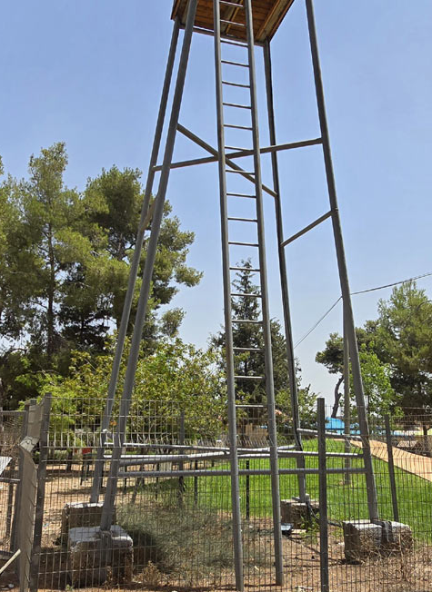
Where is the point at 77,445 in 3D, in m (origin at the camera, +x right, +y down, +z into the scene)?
(-1.08, 1.16, 5.04)

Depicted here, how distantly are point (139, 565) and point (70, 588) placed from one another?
0.81m

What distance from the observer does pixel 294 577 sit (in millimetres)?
6391

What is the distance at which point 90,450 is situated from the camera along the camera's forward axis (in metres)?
5.58

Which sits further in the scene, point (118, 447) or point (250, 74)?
point (250, 74)

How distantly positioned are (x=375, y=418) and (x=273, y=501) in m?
1.72

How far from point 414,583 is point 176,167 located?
5184mm

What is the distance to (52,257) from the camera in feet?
78.3

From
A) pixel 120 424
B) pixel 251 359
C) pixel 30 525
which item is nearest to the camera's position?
pixel 30 525

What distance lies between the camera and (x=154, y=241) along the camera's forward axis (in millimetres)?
6962

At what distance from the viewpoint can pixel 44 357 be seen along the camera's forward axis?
2337 cm

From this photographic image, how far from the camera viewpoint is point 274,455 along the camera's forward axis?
20.1 ft

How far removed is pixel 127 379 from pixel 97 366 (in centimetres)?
1189

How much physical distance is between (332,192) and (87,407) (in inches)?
154

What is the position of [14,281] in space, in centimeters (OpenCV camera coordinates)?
(-744, -56, 2313)

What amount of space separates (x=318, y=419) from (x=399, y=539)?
2000 mm

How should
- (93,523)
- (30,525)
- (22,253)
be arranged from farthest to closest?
(22,253), (93,523), (30,525)

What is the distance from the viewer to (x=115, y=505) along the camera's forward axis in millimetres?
6591

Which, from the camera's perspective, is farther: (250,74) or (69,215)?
(69,215)

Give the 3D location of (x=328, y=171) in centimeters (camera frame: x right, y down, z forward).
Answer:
(141, -156, 760)

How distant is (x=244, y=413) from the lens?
8099 mm

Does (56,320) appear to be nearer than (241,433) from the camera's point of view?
No

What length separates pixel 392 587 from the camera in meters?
5.83
